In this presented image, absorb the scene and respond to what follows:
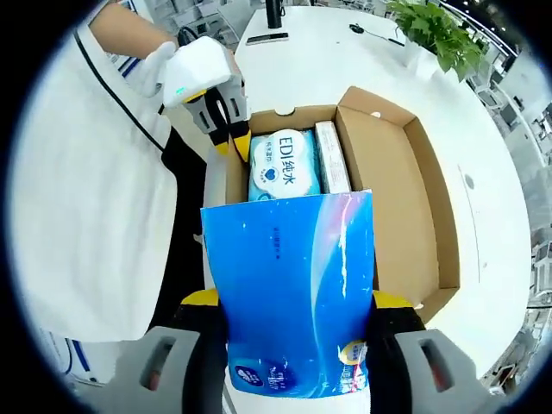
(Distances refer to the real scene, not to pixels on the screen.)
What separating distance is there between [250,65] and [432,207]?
0.58 m

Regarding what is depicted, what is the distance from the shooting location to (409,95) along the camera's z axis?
1.186 ft

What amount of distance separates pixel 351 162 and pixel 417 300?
209 millimetres

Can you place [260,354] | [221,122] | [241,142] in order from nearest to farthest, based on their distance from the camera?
[260,354], [221,122], [241,142]

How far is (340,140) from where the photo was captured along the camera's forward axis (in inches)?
9.39

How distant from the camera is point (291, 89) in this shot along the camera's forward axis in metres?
0.36

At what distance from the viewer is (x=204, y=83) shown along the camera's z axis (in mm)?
125

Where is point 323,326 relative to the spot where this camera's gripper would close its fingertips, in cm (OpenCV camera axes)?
(0.5, 0.0, -5.4)

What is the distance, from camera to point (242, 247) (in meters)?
0.08

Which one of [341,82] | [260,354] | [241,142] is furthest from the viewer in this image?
[341,82]

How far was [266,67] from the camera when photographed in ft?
1.30

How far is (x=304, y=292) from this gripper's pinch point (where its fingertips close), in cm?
5.4

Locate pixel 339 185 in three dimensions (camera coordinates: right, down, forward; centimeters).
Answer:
(6.2, -3.1, 22.1)

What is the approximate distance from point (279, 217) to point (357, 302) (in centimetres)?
5.6

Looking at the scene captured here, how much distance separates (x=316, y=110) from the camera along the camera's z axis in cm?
23.3

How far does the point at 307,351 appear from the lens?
7.2cm

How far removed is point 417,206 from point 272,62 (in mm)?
530

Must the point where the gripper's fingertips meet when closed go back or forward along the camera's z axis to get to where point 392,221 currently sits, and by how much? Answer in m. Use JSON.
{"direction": "forward", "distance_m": 0.070}

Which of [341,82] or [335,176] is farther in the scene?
[341,82]

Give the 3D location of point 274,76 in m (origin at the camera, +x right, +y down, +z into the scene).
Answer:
(-0.040, -0.354, 0.382)

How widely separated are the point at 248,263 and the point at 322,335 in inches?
2.01

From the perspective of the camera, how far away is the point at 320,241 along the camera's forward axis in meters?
0.08

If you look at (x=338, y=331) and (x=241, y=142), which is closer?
(x=338, y=331)

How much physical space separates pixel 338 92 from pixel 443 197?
32.4cm

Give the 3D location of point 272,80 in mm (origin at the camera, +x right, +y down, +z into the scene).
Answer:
(-43, -332, 376)

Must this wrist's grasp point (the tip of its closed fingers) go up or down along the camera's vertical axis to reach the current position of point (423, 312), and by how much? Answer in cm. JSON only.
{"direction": "down", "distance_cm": 7.3}

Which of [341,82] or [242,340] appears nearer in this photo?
[242,340]
